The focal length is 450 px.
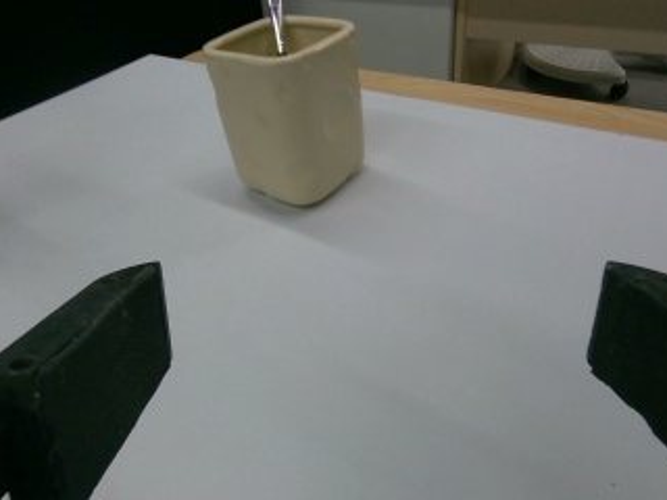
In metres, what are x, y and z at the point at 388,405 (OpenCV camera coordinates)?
(0.025, 0.071, 0.206)

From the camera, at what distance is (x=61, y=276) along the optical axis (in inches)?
11.89

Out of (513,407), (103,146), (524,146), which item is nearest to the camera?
(513,407)

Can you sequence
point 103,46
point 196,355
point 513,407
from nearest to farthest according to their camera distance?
point 513,407, point 196,355, point 103,46

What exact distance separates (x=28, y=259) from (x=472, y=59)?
4.932 ft

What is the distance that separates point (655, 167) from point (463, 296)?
19.1 cm

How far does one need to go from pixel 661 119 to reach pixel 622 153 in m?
0.118

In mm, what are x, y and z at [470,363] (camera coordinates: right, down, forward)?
(65, 54, 216)

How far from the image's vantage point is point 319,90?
0.901ft

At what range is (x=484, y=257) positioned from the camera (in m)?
0.269

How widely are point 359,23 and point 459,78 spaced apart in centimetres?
38.9

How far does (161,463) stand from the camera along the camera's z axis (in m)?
0.198

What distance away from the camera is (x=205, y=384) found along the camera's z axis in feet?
0.740

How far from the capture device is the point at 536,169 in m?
0.331

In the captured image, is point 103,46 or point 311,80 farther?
point 103,46

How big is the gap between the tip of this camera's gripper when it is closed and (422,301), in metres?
0.144

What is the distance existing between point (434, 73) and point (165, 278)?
4.693ft

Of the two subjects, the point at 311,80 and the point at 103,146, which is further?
the point at 103,146

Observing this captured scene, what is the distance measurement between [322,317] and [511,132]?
0.242 meters

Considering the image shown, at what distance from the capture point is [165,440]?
0.205 meters

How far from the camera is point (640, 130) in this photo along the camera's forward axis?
1.286 feet

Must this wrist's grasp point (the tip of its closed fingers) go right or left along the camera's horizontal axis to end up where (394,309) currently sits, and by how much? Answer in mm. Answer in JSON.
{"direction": "right", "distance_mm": 24}

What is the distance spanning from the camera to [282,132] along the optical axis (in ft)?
0.913

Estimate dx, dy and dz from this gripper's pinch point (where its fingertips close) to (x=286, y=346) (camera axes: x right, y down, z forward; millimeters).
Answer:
(-34, 44, 125)

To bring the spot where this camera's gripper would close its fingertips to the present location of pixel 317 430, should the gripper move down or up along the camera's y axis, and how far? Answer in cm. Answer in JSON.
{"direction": "down", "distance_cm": 7.3}

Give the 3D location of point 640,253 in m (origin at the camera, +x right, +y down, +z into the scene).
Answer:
(0.176, 0.002, 0.255)
